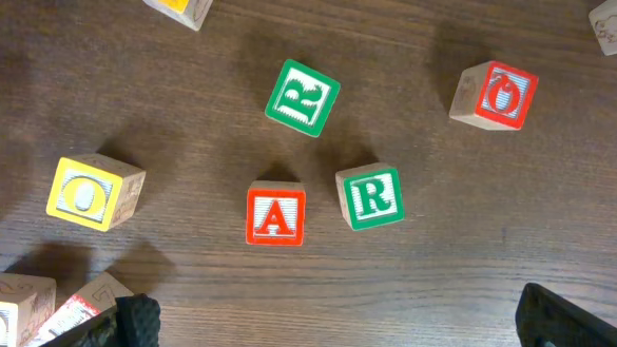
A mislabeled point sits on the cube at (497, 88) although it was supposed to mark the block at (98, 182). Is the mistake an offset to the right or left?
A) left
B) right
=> B
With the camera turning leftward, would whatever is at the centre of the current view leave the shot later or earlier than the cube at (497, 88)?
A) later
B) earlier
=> A
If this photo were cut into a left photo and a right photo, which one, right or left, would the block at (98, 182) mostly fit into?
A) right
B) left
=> B
